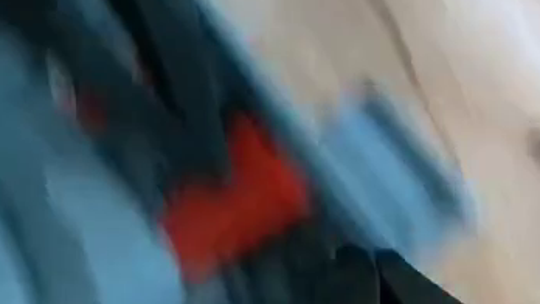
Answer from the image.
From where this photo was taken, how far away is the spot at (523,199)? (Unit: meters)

around 0.130 meters

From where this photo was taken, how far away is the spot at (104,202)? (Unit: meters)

around 0.131 meters

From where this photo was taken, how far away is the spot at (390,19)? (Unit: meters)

around 0.156 meters

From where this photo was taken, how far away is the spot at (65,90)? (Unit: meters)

around 0.145 meters

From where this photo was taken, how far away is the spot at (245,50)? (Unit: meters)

around 0.155 meters

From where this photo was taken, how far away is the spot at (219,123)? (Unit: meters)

around 0.134 meters

